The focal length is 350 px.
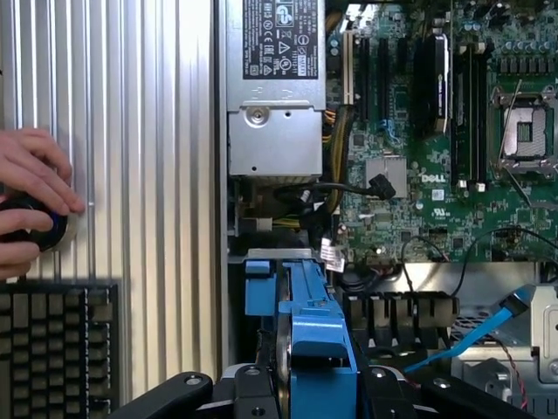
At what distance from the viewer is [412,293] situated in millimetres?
327

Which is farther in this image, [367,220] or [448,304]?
[367,220]

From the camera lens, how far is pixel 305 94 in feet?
0.758

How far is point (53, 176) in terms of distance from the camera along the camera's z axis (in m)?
0.365

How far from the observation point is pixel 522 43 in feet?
1.219

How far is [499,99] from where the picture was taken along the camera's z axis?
0.377 metres

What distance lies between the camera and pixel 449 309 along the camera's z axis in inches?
12.01

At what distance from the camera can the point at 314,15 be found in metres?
0.230

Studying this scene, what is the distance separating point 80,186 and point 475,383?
0.450 metres

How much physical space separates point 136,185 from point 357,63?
28.7cm

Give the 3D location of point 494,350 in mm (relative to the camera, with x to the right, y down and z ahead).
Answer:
(190, 124, 298)

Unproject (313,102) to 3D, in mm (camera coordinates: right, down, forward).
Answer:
(23, -72, 231)

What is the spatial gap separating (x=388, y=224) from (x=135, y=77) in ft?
1.108

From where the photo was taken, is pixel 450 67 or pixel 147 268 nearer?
pixel 450 67

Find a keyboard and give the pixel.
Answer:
[52,349]

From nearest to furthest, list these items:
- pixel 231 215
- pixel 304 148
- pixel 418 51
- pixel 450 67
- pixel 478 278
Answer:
pixel 304 148 < pixel 231 215 < pixel 450 67 < pixel 418 51 < pixel 478 278

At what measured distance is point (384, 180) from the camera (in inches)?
12.48

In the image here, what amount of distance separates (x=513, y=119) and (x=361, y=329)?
28.7 centimetres

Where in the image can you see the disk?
(308,328)
